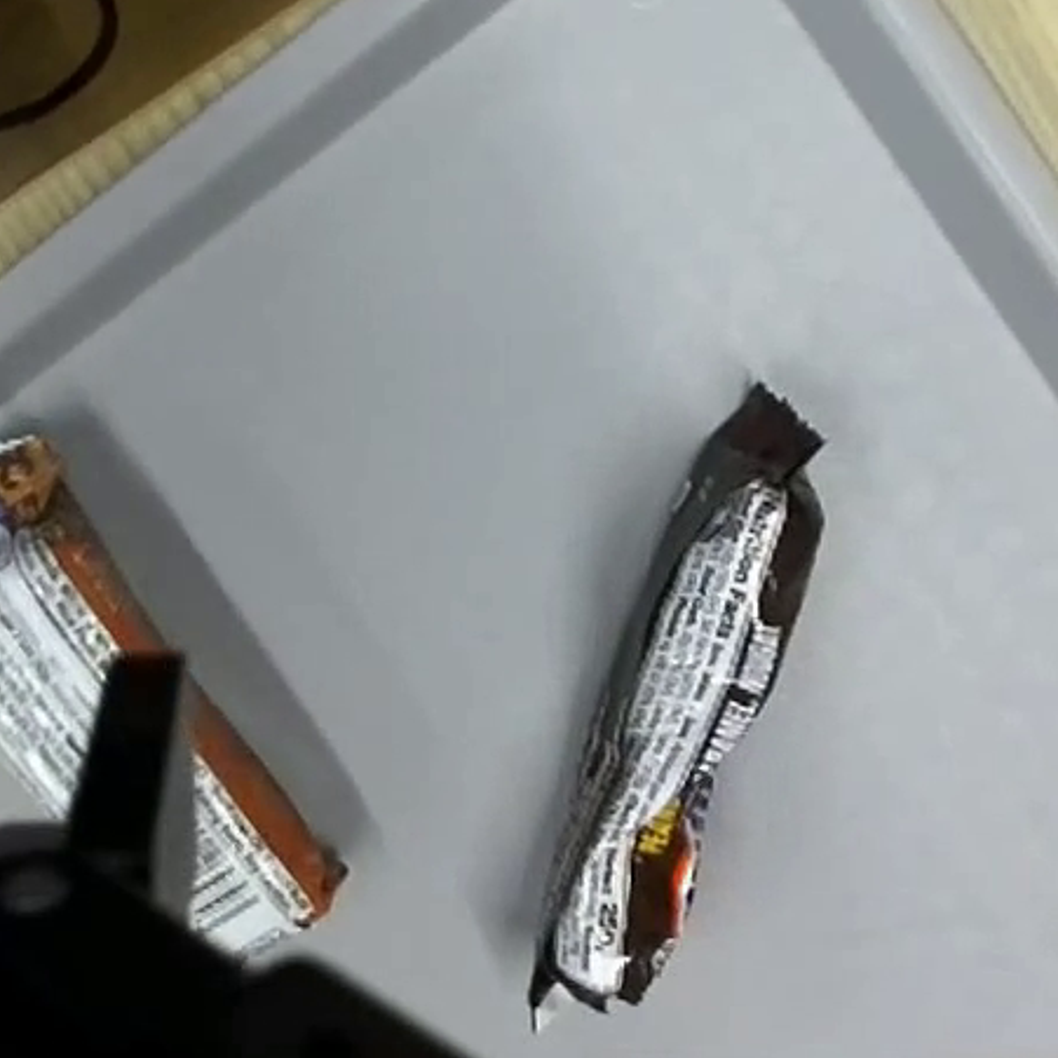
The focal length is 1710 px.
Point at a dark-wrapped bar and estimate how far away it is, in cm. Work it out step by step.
Position in the image: (683, 704)
Edges: (574, 998), (789, 405)
Size in the image = √((789 - 574)² + (998 - 405)²) = 631 px
Actual size ≈ 13.0 cm
Depth = focal length × actual size / size in the image = 1710 × 13.0 / 631 = 35.2 cm
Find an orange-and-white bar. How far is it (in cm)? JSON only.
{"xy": [36, 632], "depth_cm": 34.1}
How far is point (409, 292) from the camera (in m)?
0.349
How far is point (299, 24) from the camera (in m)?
0.333
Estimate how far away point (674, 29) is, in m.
0.334
